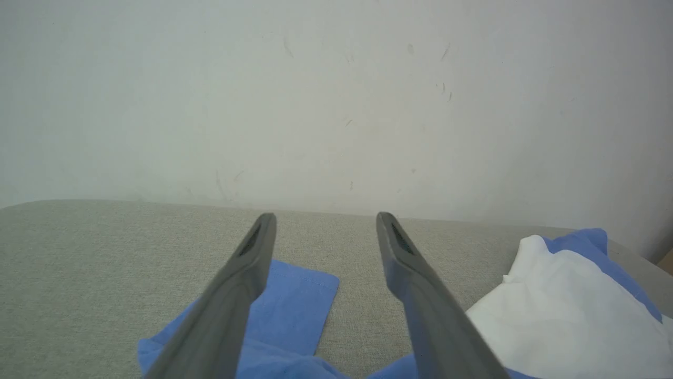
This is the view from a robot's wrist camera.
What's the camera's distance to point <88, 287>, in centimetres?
22.0 cm
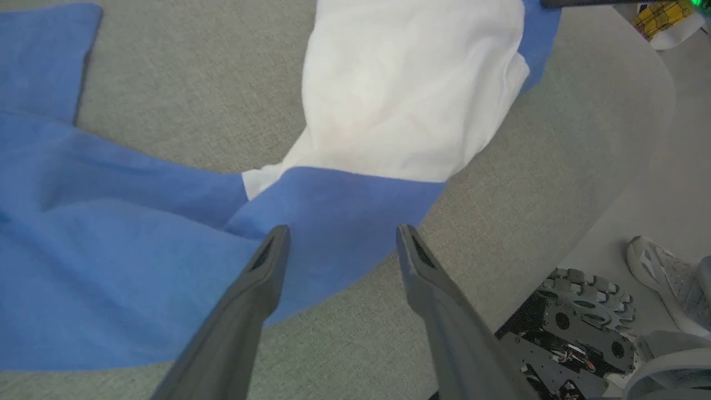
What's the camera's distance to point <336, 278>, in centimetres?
15.7 cm
